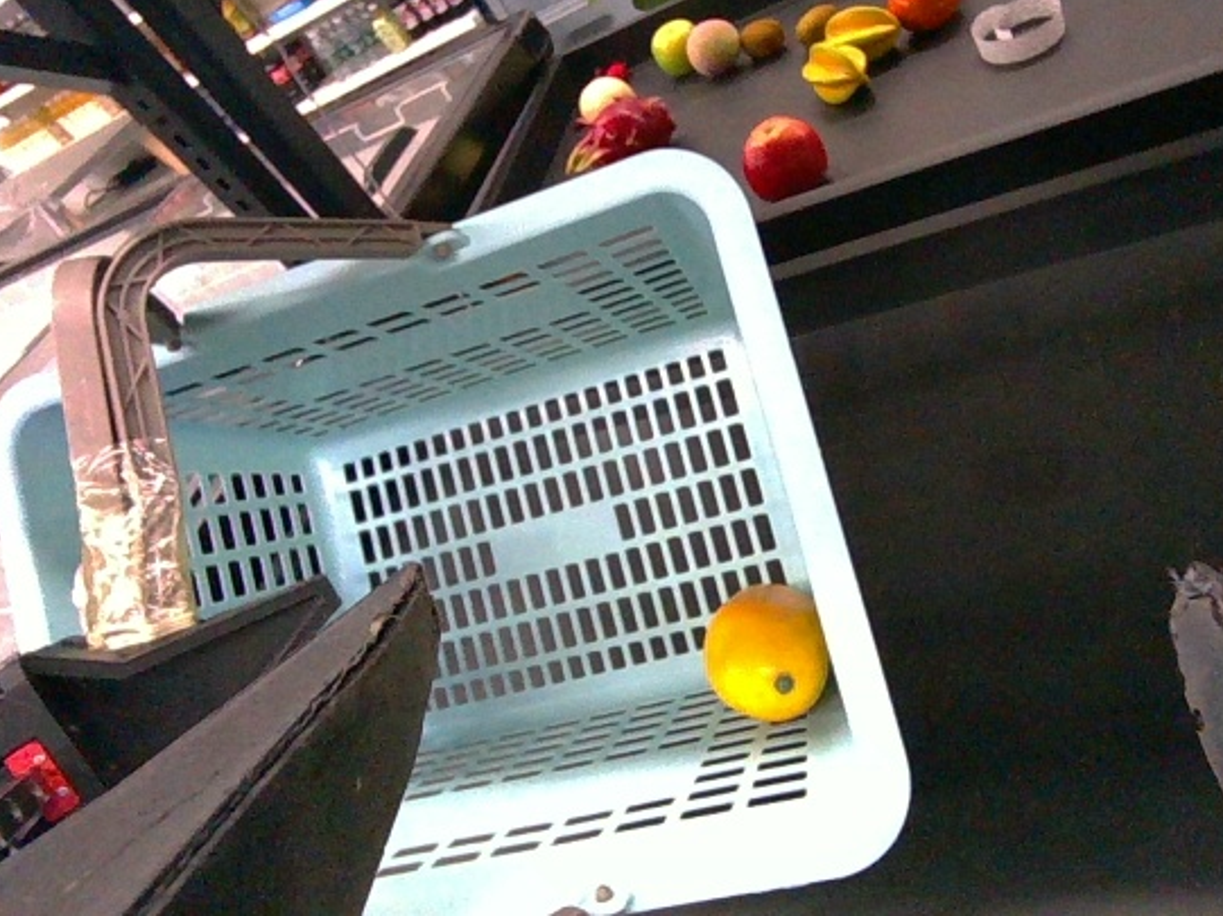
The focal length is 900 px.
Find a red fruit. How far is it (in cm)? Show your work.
Position in the image: (785, 157)
Edges: (745, 168), (822, 143)
Span in pixels = √((822 - 745)² + (168 - 143)²) = 81 px
Real span ≈ 8.8 cm
Depth = focal length · real span / span in pixels = 900 · 8.8 / 81 = 97.8 cm
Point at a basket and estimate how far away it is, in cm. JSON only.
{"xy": [550, 408], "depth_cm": 58.1}
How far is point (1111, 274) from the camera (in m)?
0.713
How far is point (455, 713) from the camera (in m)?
0.577
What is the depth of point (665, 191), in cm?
36.6
